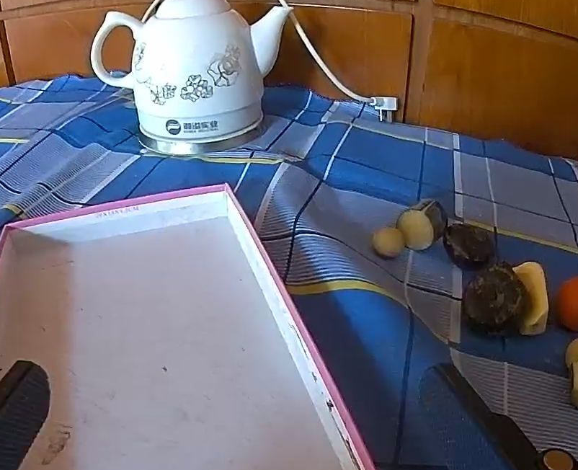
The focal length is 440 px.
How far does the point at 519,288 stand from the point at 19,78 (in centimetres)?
91.2

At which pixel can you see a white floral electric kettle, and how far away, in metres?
(194, 71), 0.422 metres

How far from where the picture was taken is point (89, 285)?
0.961 ft

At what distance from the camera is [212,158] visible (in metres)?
0.450

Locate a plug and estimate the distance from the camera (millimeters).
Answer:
(385, 104), 564 millimeters

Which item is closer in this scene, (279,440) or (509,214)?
(279,440)

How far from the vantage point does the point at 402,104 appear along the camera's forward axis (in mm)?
590

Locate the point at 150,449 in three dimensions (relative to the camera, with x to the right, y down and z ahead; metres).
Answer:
(-0.068, 0.110, 0.198)

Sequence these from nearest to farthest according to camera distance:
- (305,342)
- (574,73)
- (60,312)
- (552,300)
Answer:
(305,342)
(60,312)
(552,300)
(574,73)

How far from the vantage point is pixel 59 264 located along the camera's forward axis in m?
0.308

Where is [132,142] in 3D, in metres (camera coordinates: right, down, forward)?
(-0.184, -0.111, 0.495)

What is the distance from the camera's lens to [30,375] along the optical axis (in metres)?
0.086

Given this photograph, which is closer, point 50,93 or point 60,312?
point 60,312

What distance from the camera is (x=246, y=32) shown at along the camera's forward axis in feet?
1.453

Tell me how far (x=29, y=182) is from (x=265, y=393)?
0.345m

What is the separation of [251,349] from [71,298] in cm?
13.4

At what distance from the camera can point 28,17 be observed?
0.652 m

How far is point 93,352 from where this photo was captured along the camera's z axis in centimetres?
24.6

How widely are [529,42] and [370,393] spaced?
1.669 feet
